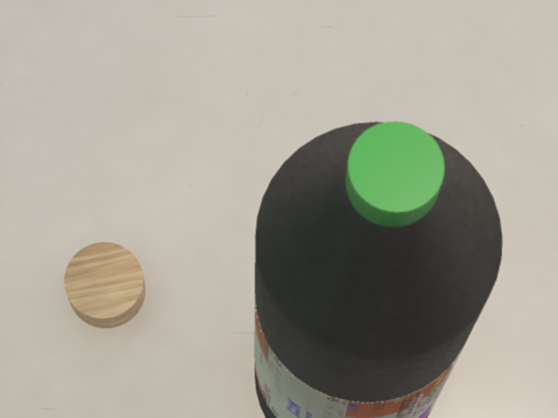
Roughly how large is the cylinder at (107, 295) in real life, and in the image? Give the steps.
Real size ≈ 4.2 cm
Edge pixels: (91, 244), (118, 326)
Size in the image = √((118 - 91)² + (326 - 244)²) = 86 px
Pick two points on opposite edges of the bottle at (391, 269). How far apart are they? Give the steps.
Real size ≈ 8.6 cm
Edge pixels: (255, 269), (499, 269)
Size in the image = 499 - 255 = 244 px
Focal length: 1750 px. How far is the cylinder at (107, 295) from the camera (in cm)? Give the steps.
Distance = focal length · real size / size in the image = 1750 · 4.2 / 86 = 85.5 cm
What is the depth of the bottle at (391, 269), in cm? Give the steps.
Distance = focal length · real size / size in the image = 1750 · 8.6 / 244 = 61.7 cm
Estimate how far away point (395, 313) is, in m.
0.590
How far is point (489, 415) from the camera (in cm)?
83.6
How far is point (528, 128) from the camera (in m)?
0.881
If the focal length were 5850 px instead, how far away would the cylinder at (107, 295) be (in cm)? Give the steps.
Distance = focal length · real size / size in the image = 5850 · 4.2 / 86 = 285.7 cm
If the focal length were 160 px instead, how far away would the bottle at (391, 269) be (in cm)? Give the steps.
Distance = focal length · real size / size in the image = 160 · 8.6 / 244 = 5.6 cm
